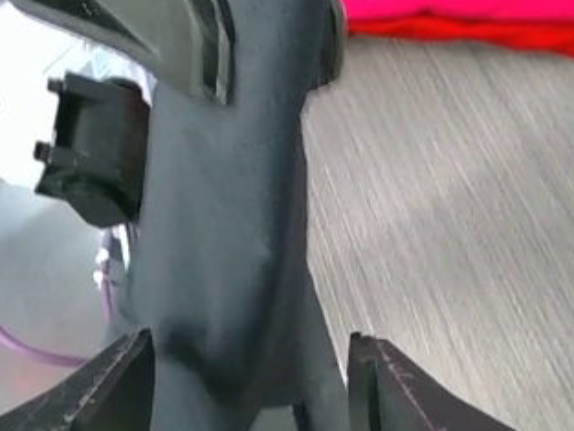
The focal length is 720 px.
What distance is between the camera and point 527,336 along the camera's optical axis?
1.269ft

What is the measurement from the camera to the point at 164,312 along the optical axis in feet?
0.485

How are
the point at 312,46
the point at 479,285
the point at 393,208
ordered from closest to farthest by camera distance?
the point at 312,46 → the point at 479,285 → the point at 393,208

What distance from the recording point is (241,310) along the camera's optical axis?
13.2cm

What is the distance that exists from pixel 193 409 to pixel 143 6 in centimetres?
8.3

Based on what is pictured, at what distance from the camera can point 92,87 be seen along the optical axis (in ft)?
1.552

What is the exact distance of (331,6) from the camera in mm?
113

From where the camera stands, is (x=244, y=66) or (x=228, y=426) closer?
(x=244, y=66)

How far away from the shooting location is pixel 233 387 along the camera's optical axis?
0.148 m

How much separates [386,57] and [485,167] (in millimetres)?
124

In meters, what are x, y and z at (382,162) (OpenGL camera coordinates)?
(0.063, 0.035, -0.485)

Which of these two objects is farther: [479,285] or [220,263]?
[479,285]

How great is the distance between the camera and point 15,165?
17.77 inches

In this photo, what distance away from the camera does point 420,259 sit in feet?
1.450

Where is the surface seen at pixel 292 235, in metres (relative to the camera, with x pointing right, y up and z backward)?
(0.001, -0.004, -0.126)

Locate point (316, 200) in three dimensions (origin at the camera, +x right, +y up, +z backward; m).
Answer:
(0.020, 0.010, -0.508)

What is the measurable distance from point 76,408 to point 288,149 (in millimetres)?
49

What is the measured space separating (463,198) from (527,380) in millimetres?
117

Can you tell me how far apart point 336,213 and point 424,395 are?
389 millimetres

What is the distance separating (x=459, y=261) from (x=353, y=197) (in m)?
0.094

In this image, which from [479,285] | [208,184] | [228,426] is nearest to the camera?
[208,184]

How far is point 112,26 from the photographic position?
0.457 feet

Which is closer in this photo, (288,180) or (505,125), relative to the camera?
(288,180)
